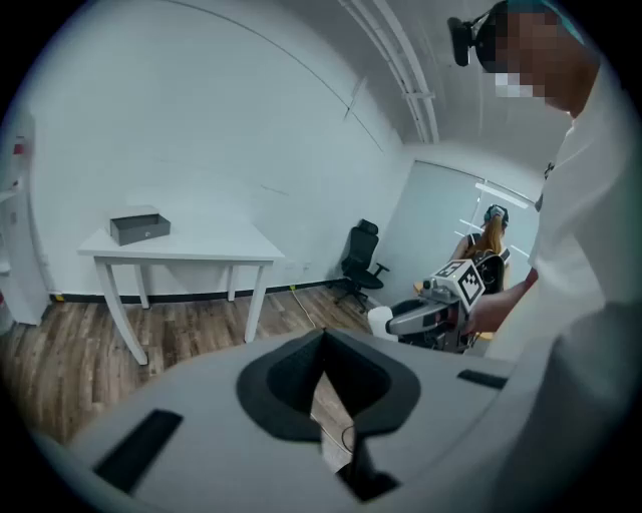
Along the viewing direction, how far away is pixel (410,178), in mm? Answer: 1816 millimeters
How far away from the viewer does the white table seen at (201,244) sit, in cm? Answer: 55.7 centimeters
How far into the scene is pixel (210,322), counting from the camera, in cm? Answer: 97.6 centimeters
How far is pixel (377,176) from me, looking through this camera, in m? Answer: 1.806 meters
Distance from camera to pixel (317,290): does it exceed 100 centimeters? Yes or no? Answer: Yes
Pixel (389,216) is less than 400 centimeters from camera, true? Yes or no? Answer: Yes
